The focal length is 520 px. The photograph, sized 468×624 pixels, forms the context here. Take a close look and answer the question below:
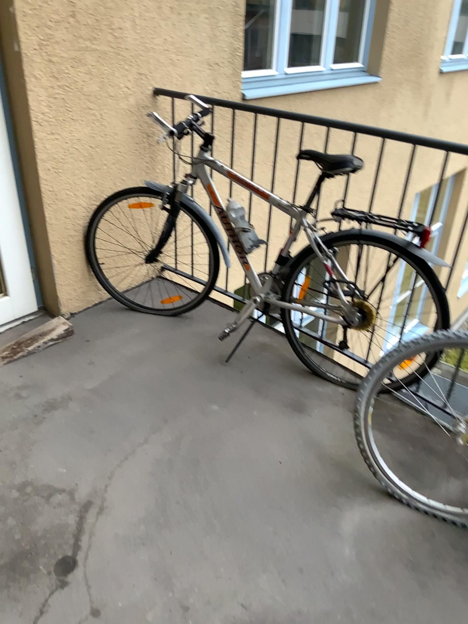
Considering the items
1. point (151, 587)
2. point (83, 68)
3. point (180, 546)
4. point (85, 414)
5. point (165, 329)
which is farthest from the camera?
point (165, 329)

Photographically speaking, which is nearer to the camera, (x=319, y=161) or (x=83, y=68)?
(x=319, y=161)

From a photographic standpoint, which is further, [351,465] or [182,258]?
[182,258]

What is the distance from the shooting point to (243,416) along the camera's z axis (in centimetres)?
203

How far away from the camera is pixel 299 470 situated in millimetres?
1793

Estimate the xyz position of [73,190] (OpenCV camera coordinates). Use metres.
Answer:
(-0.76, -0.55, 2.45)

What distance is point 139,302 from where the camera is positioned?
9.01 ft

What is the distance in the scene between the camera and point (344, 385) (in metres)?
2.24

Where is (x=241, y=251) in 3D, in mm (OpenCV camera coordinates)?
(37, -244, 2330)

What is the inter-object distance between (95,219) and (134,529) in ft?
4.86

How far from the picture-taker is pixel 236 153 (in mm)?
3123

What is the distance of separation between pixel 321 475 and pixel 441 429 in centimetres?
51

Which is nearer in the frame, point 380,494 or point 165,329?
point 380,494

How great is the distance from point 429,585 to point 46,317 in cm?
205

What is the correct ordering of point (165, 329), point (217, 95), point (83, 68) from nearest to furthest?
1. point (83, 68)
2. point (165, 329)
3. point (217, 95)

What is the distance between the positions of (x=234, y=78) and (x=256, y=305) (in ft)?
4.99

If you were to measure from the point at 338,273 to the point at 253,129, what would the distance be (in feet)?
2.44

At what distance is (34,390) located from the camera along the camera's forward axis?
213 centimetres

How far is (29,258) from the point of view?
8.43ft

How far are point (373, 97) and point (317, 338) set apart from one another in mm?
2937

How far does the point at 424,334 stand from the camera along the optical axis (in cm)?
183

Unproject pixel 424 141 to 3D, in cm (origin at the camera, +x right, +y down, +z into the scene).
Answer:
(68, -58, 183)

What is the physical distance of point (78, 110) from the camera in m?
2.33
